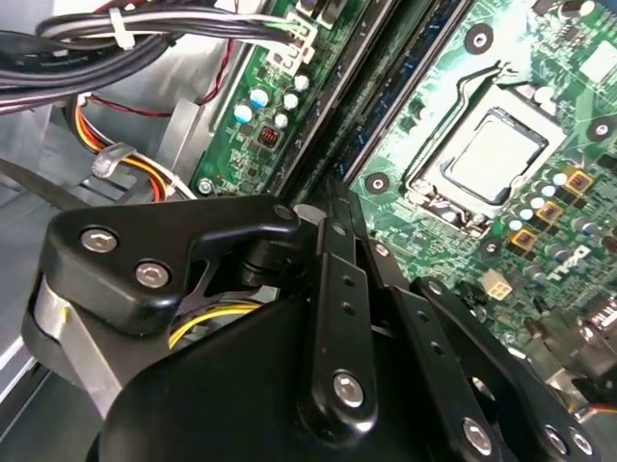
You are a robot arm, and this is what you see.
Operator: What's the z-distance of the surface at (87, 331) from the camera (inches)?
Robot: 2.7 inches
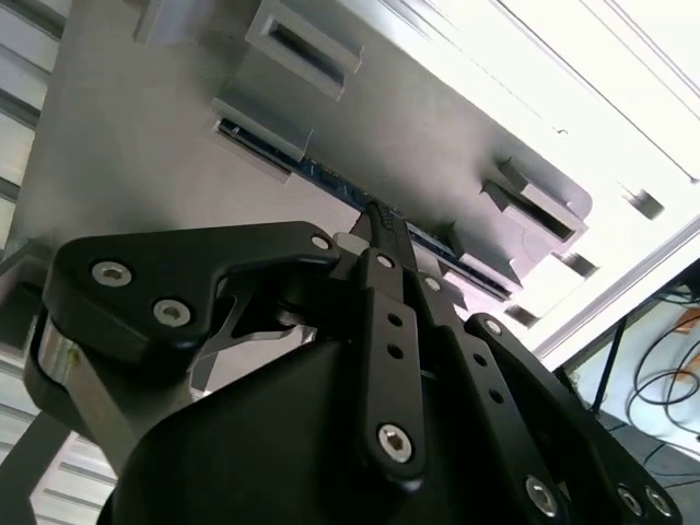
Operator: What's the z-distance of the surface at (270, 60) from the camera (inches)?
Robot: 6.3 inches
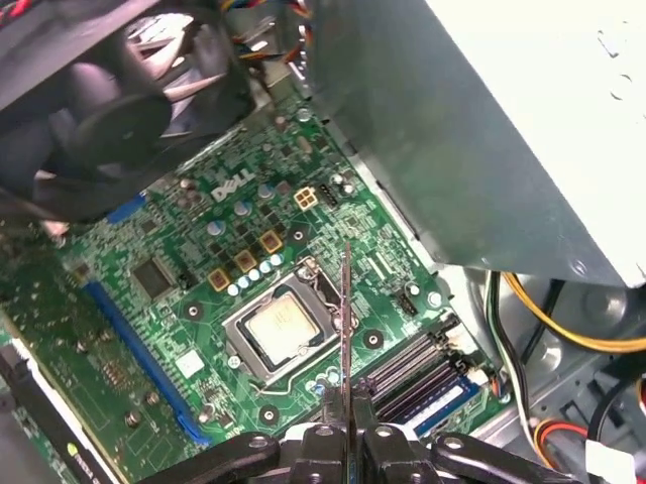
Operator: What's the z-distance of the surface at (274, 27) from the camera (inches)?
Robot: 7.7 inches
